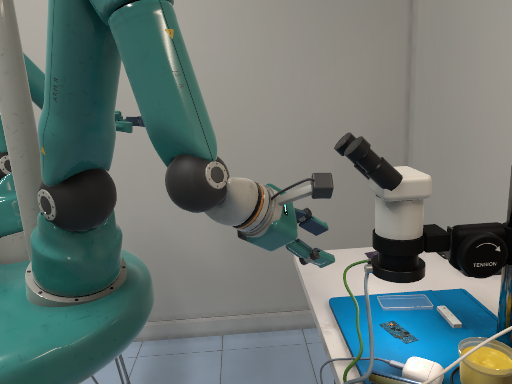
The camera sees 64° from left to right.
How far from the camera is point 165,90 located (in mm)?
421

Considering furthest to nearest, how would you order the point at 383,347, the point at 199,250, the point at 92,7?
the point at 199,250 > the point at 383,347 > the point at 92,7

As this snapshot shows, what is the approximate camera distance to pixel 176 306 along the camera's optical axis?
2.04 meters

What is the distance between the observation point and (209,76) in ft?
5.87

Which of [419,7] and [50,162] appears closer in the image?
[50,162]

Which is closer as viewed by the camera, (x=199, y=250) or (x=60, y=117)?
(x=60, y=117)

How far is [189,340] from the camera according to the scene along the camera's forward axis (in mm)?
2043

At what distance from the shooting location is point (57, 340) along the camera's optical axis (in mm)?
565

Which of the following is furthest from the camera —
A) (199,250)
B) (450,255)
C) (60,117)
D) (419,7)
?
(199,250)

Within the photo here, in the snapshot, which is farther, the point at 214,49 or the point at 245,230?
the point at 214,49

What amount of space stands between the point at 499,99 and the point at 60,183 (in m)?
1.22

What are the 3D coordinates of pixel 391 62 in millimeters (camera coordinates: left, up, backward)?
(-599, 572, -1811)

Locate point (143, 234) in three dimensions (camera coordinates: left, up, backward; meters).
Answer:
(0.533, -0.201, -1.942)

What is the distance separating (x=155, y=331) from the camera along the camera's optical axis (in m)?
2.05

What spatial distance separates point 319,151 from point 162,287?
39.51 inches

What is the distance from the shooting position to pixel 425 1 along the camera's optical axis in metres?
1.64

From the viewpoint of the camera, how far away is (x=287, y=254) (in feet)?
6.56

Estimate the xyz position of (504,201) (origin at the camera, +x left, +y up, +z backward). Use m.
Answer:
(-0.745, -0.028, -1.229)

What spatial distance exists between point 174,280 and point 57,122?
5.165 ft

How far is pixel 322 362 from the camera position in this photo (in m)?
1.82

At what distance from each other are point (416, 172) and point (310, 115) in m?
1.28

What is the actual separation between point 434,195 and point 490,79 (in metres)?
0.55

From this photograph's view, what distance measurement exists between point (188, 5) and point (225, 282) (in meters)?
1.27
